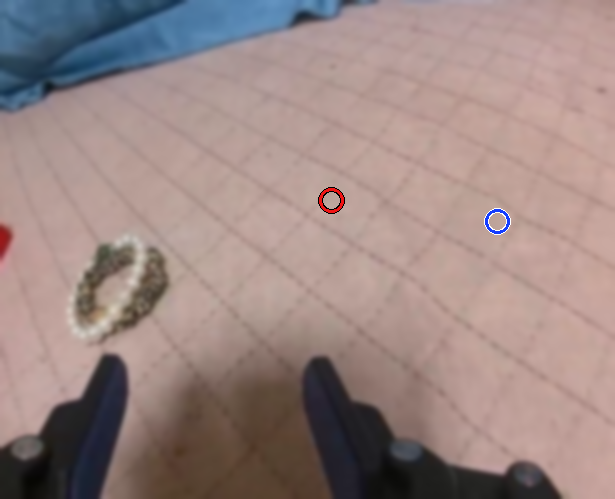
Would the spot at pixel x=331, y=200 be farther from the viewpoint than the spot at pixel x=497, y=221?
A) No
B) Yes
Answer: B
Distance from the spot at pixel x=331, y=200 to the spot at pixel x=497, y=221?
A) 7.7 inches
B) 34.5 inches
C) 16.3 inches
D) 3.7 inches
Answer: D
